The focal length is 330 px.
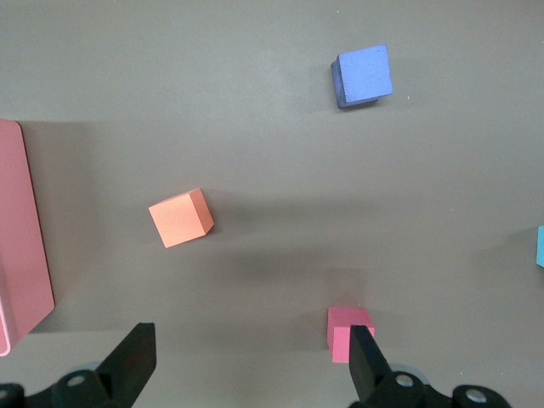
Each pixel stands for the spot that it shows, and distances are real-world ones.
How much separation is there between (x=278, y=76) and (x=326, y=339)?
16.40 inches

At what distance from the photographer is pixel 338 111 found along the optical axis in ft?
1.531

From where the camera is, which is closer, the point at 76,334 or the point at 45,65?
the point at 45,65

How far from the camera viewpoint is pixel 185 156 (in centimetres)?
48.2

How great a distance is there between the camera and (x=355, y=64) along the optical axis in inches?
15.61

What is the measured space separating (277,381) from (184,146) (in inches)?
16.34

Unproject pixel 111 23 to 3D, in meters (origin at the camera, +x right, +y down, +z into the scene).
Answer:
(-0.223, -0.252, 0.446)

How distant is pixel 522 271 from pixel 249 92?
502mm

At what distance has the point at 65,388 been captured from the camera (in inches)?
3.88

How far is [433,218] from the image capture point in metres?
0.497

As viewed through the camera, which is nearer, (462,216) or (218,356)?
(462,216)

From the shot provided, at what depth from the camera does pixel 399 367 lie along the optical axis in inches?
20.71

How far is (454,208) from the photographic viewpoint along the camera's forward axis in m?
0.493

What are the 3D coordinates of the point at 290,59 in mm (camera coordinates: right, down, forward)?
(22, -204, 453)

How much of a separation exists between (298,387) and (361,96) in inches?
18.69

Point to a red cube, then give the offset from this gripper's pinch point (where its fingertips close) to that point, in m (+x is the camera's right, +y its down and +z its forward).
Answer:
(342, 325), offset (0.108, 0.107, 0.307)

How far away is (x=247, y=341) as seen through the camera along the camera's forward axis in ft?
1.780

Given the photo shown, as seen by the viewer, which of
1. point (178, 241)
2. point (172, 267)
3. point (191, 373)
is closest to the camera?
point (178, 241)
